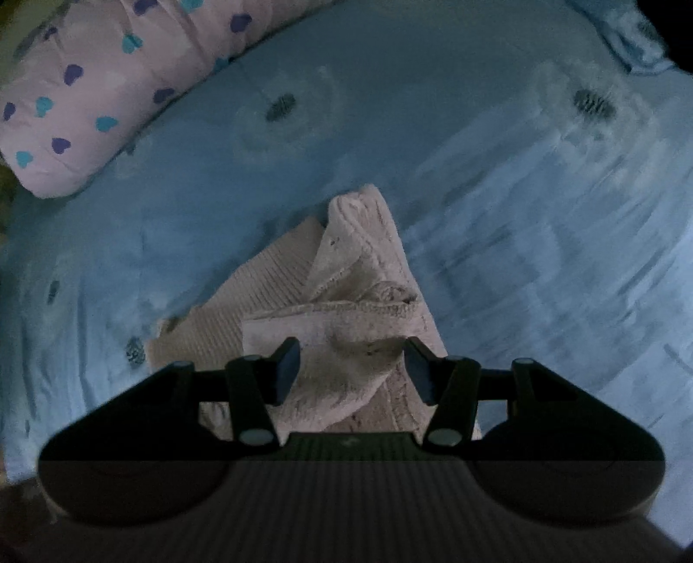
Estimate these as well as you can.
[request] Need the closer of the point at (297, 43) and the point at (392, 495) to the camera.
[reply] the point at (392, 495)
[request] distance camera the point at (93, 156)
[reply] roughly 42.6 cm
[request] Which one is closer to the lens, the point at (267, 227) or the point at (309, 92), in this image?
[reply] the point at (267, 227)
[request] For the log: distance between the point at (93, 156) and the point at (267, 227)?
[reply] roughly 45.3 cm
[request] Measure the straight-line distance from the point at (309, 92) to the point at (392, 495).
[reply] roughly 43.4 cm
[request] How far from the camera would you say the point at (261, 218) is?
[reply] roughly 32.0 cm
